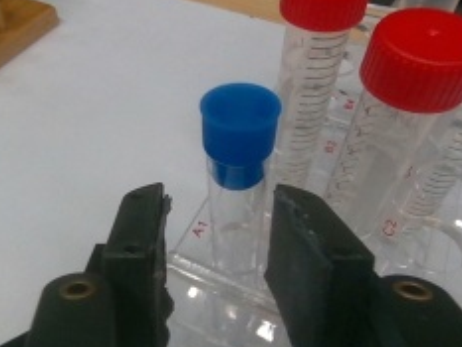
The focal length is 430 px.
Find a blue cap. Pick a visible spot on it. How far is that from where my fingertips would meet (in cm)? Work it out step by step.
Where the fingertips would meet: at (209, 222), depth: about 11.2 cm
Blue cap: at (238, 106), depth: about 8.7 cm
Forward = object depth - fingertip depth = 8.7 - 11.2 = -2.5 cm
Right of the fingertips: about 0.4 cm
Down from the fingertips: about -2.5 cm
Straight-line distance = sqrt(forward^2 + right^2 + down^2) = sqrt((-2.5)^2 + 0.4^2 + (-2.5)^2) = 3.6 cm
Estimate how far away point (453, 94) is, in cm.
8.0
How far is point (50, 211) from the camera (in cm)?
22.2
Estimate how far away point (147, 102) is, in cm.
27.1
